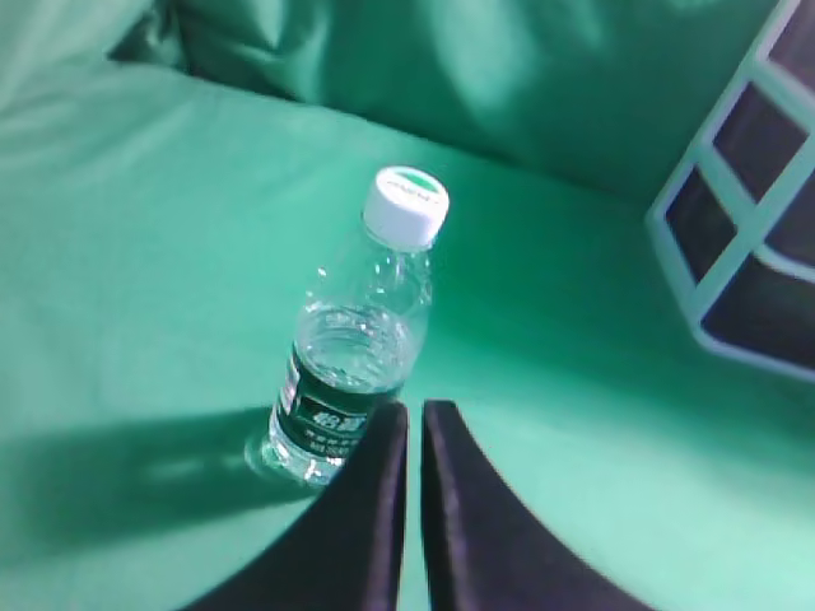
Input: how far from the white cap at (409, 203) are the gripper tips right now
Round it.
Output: 13 cm away.
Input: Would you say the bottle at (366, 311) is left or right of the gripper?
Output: Left, I think.
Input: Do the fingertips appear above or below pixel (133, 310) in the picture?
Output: In the picture, the fingertips are below pixel (133, 310).
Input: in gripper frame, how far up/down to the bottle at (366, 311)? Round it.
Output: Shift 4 cm down.
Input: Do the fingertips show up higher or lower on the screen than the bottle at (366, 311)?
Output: In the image, the fingertips appear lower than the bottle at (366, 311).
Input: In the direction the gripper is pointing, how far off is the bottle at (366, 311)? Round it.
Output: Approximately 15 cm.
